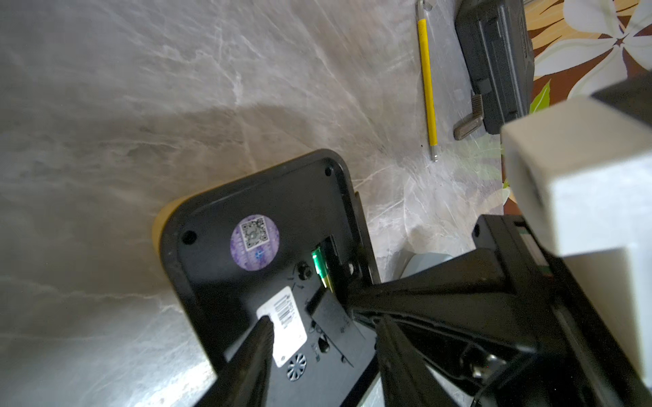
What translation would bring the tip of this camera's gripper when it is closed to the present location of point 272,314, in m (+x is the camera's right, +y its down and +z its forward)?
(-0.024, -0.001, 0.012)

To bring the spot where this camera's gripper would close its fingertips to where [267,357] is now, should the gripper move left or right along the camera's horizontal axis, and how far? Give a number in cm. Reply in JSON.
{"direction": "left", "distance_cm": 2.2}

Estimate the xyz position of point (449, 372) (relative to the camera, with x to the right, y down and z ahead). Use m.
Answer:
(0.067, 0.086, 0.122)

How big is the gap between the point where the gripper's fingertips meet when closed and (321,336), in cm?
3.8

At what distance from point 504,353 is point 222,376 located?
10.7 centimetres

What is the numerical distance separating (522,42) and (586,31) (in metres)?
0.23

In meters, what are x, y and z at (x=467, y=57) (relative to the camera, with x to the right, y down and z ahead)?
(0.238, -0.225, 0.379)

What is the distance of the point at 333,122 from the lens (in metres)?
0.18

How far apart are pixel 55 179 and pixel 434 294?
0.17 meters

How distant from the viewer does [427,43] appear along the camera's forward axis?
0.913 feet

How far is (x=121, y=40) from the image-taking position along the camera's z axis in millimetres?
100

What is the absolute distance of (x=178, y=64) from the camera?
0.11 metres

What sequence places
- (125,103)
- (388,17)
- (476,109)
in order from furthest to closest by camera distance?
1. (476,109)
2. (388,17)
3. (125,103)

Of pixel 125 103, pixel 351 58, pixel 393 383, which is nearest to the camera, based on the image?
pixel 393 383

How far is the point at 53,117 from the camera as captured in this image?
3.43 inches

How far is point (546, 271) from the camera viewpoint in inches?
4.14

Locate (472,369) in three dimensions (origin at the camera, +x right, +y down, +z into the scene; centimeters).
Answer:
(7.5, 7.9, 11.5)

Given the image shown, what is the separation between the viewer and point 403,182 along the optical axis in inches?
10.05

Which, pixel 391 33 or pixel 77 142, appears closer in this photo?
pixel 77 142

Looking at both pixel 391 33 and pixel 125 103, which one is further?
pixel 391 33

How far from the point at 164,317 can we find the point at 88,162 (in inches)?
2.83

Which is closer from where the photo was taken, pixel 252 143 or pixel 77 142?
pixel 77 142

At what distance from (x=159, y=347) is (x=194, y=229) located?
0.07 meters

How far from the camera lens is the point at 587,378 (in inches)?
3.18

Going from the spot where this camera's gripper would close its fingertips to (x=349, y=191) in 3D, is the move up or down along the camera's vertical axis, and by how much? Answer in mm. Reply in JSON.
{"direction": "up", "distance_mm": 56}

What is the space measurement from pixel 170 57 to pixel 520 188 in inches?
6.20

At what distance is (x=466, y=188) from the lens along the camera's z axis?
0.40m
